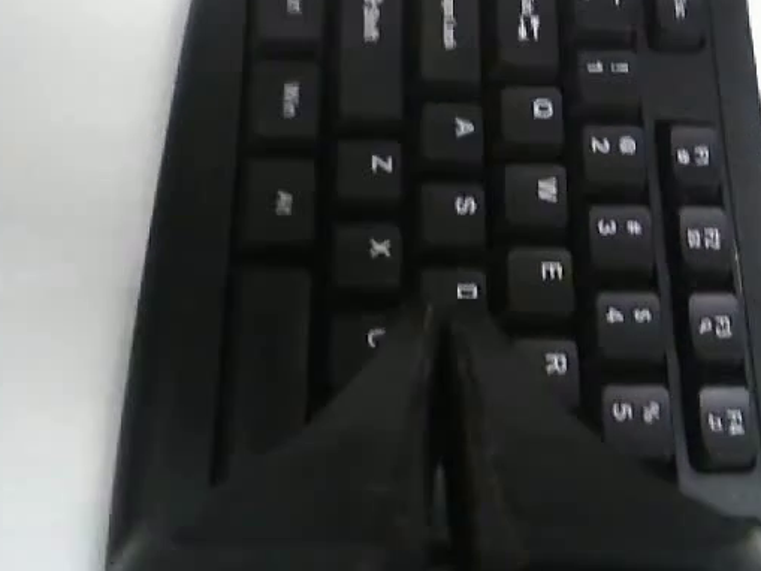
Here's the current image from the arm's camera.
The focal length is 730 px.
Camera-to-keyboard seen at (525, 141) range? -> 17.1 cm, roughly.
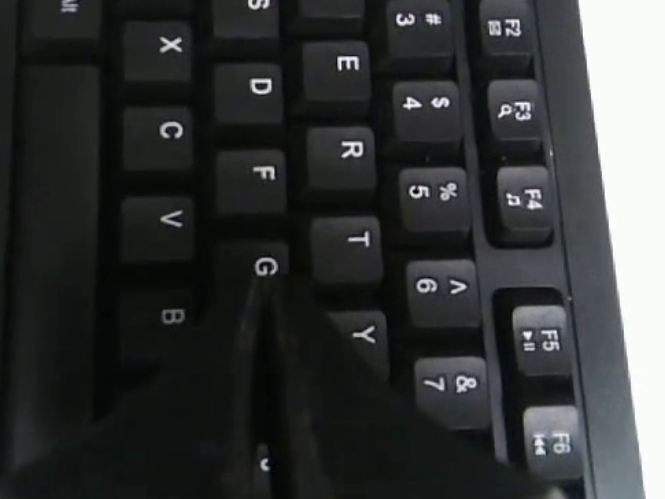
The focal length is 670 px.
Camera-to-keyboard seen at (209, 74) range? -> 14.4 cm, roughly.
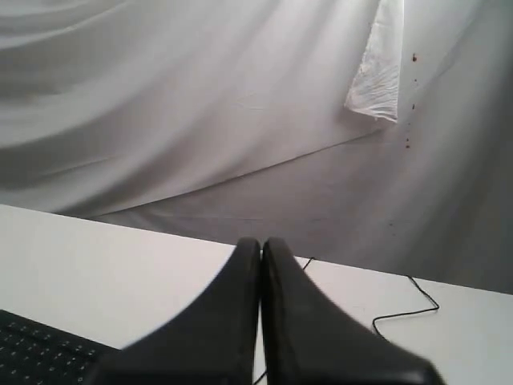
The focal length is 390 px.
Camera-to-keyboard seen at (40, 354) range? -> 44.2 cm, roughly.
